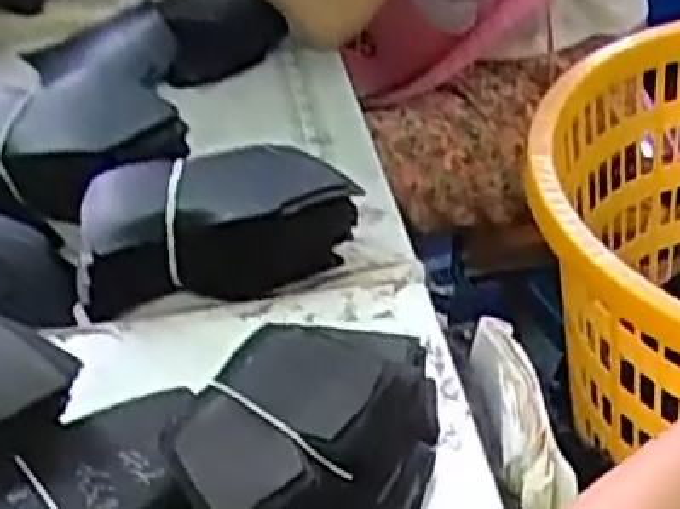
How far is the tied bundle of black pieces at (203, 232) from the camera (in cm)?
61.3
